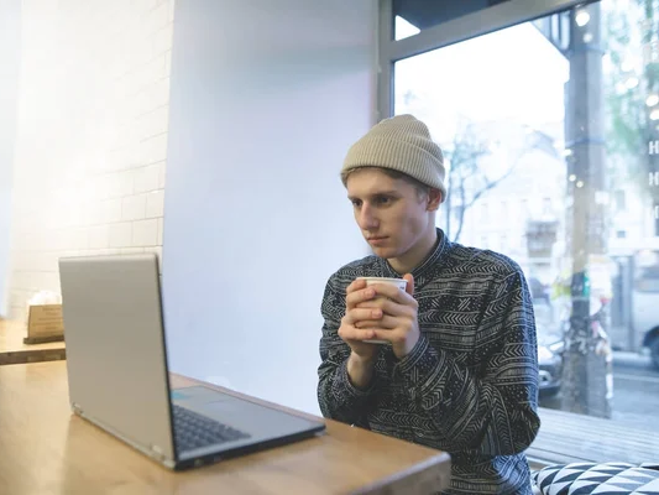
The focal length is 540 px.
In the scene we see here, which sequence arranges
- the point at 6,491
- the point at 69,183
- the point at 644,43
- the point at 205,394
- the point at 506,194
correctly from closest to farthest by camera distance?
1. the point at 6,491
2. the point at 205,394
3. the point at 644,43
4. the point at 506,194
5. the point at 69,183

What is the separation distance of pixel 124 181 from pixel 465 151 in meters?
1.39

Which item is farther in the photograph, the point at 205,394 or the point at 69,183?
the point at 69,183

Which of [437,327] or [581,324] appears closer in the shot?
[437,327]

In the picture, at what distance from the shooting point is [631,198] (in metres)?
1.74

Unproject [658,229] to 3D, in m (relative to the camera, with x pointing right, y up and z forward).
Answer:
(1.01, 0.06, 1.67)

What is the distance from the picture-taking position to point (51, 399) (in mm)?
1051

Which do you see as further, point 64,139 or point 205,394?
point 64,139

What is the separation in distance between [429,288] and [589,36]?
4.29ft

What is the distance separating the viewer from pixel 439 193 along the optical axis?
1201 mm

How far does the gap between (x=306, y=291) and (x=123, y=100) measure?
1.05 metres

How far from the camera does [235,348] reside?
195 centimetres

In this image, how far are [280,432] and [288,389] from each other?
1.40 m

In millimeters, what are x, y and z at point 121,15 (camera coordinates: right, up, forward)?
(-849, 947, 2198)

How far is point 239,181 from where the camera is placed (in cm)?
199

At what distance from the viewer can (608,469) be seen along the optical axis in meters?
1.50

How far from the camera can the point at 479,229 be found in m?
2.18

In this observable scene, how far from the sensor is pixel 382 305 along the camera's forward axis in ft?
2.91

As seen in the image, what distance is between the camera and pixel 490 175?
217 centimetres

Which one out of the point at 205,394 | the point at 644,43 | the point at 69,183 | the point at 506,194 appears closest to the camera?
the point at 205,394

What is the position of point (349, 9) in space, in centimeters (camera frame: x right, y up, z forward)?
(9, 108, 245)

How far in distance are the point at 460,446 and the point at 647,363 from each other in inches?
40.1

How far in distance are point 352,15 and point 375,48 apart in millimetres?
189
